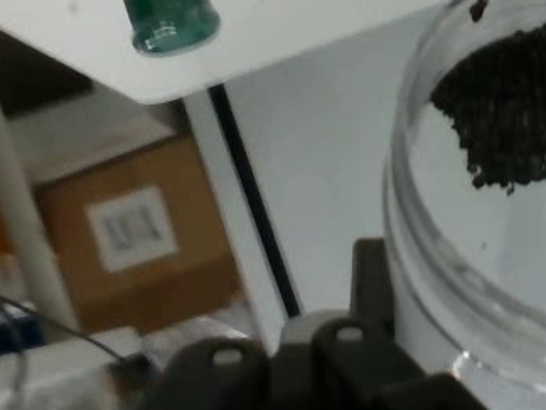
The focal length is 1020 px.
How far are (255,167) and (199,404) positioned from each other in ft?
3.515

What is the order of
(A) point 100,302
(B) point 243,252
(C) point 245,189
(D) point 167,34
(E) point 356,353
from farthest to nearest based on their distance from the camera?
1. (A) point 100,302
2. (B) point 243,252
3. (C) point 245,189
4. (D) point 167,34
5. (E) point 356,353

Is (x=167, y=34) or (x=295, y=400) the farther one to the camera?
(x=167, y=34)

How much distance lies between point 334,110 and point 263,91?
87mm

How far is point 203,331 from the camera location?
58.58 inches

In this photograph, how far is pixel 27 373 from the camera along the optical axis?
40.02 inches

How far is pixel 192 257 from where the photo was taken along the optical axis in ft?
4.510

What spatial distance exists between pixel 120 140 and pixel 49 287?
0.765 feet

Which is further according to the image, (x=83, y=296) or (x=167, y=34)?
(x=83, y=296)

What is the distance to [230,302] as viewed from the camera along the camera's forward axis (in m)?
1.391

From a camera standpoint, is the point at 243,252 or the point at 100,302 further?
the point at 100,302

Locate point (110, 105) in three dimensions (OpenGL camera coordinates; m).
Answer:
(-0.198, 0.123, -1.279)

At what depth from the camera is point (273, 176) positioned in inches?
46.89

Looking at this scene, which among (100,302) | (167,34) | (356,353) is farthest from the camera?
(100,302)

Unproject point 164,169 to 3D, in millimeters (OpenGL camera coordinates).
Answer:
(-145, 48, -1391)

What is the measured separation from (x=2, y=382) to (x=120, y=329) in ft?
1.100

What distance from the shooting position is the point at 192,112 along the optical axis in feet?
4.054

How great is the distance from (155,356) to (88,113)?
38.9cm

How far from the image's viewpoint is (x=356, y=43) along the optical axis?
1.166 metres

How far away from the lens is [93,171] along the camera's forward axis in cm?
141.2

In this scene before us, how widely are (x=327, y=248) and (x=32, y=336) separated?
13.49 inches

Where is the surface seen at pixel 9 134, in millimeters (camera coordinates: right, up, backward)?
(-311, 85, -1259)

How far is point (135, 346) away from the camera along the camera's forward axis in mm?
1273
